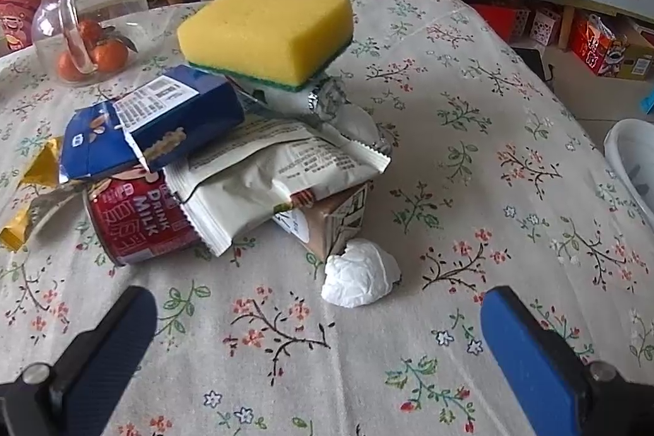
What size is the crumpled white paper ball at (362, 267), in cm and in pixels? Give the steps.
True span ≈ 3.6 cm
Edge pixels: (358, 307), (366, 240)
Span in pixels = sqrt((366 - 358)^2 + (307 - 240)^2) = 67 px
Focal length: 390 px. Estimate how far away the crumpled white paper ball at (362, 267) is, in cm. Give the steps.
Depth = focal length * true span / span in pixels = 390 * 3.6 / 67 = 21.0 cm
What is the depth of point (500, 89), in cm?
33.3
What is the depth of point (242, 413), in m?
0.163
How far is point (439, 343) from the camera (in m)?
0.186
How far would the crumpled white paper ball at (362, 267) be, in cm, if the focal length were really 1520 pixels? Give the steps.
Depth = focal length * true span / span in pixels = 1520 * 3.6 / 67 = 81.7 cm
